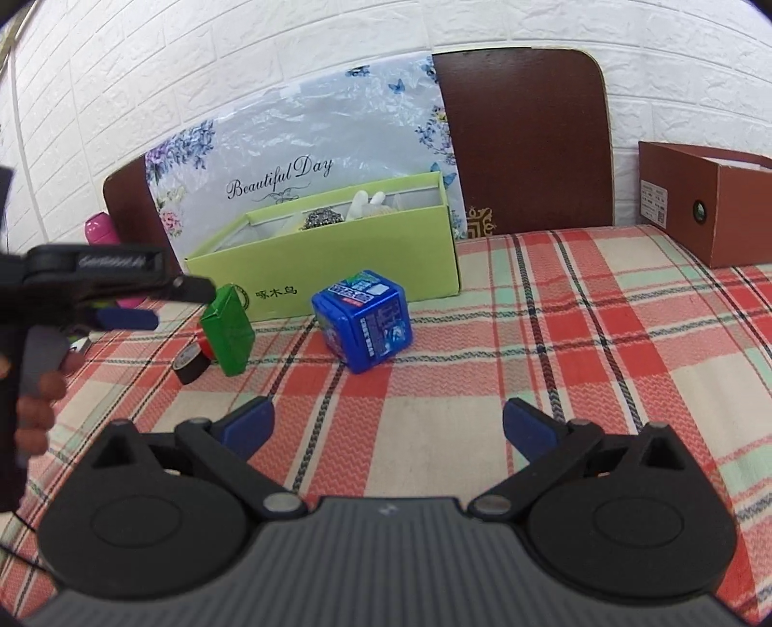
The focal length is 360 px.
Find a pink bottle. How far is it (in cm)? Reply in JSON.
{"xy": [100, 229], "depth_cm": 48.8}
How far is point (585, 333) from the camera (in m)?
0.247
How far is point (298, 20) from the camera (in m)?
0.356
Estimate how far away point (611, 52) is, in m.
0.306
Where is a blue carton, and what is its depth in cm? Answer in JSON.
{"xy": [363, 316], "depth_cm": 24.9}
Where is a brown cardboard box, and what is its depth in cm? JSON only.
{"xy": [679, 192], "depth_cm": 28.5}
